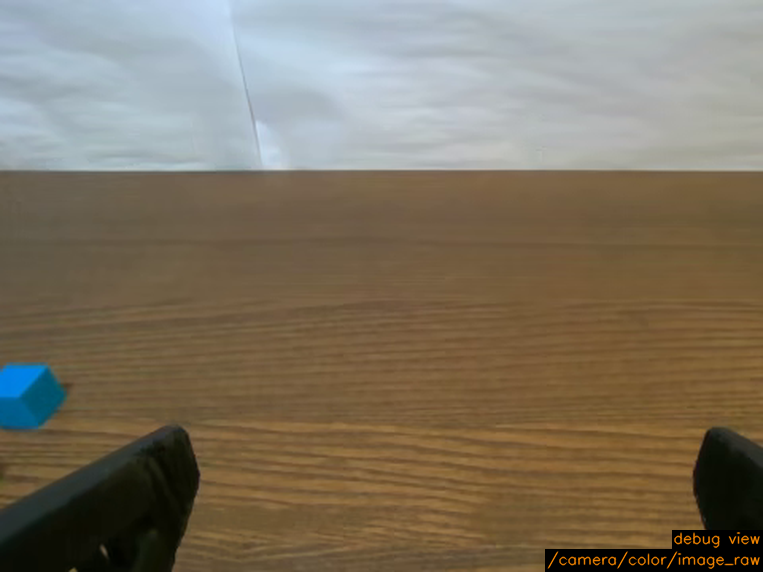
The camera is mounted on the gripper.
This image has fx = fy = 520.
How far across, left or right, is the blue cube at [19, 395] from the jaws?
0.245 m to the left.
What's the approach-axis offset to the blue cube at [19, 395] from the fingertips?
0.154 m.
